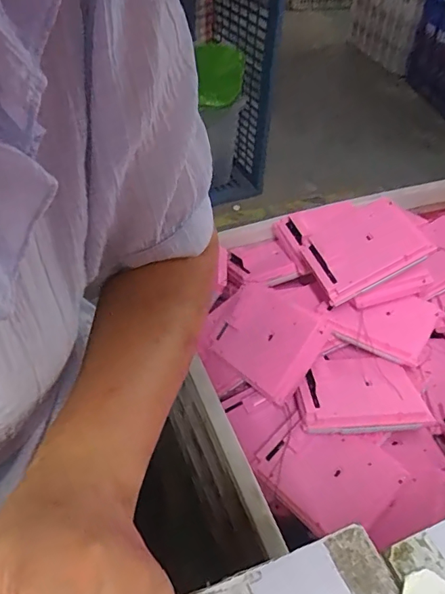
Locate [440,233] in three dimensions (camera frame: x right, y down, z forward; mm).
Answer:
(392, -114, 861)

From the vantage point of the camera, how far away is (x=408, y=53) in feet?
8.040

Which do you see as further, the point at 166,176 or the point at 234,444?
the point at 234,444

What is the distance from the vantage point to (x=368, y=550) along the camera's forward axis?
10.97 inches

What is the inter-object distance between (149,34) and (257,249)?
2.339 feet

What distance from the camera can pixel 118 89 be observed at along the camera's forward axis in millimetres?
221

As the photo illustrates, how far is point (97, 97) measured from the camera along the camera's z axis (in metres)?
0.222

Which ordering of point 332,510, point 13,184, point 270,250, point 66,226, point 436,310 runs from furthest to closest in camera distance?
1. point 270,250
2. point 436,310
3. point 332,510
4. point 66,226
5. point 13,184

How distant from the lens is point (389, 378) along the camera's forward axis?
643 mm

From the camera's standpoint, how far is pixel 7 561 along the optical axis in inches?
6.66

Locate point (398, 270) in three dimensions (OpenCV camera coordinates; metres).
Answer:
(0.250, -0.038, 0.681)

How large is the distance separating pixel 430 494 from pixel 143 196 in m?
0.524

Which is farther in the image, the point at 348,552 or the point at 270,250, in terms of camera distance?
the point at 270,250

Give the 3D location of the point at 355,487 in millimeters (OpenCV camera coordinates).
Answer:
(165, 235, 592)

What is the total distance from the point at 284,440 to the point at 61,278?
1.507 ft

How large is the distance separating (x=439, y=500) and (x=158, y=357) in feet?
1.515

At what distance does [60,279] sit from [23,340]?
40mm

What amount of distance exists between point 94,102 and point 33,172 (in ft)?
0.155

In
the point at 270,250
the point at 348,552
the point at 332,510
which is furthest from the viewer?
the point at 270,250

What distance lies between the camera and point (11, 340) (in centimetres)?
23.4

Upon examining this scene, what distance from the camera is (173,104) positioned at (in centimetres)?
26.3

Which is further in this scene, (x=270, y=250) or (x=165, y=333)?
(x=270, y=250)

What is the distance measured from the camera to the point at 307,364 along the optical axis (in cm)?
65.5
